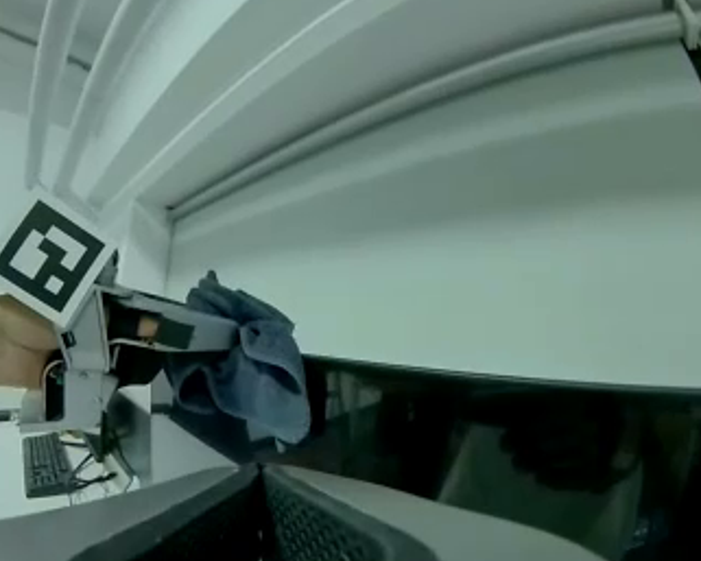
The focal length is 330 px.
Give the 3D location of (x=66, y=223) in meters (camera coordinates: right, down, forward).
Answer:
(-0.171, -0.040, 0.154)

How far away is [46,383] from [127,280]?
1344mm

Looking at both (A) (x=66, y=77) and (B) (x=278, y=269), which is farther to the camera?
(A) (x=66, y=77)

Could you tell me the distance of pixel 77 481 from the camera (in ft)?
2.000

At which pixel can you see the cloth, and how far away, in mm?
(241, 363), 244 mm

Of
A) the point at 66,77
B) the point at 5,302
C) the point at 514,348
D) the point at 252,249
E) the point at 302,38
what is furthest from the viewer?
the point at 66,77

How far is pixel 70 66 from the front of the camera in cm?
171.0

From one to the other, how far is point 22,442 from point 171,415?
1016 mm

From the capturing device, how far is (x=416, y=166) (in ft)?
2.298

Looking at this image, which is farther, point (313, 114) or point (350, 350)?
point (313, 114)

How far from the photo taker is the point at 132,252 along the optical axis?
1.275 meters

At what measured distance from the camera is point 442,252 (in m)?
0.633

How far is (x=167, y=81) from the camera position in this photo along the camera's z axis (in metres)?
0.945

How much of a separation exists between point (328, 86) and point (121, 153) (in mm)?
1145

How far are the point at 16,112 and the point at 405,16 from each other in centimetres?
247.6

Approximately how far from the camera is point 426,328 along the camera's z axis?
61.9 centimetres

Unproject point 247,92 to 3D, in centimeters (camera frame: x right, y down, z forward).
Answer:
(-24.2, -49.4, 77.0)

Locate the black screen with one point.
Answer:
(619, 474)

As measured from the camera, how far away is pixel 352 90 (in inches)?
28.93
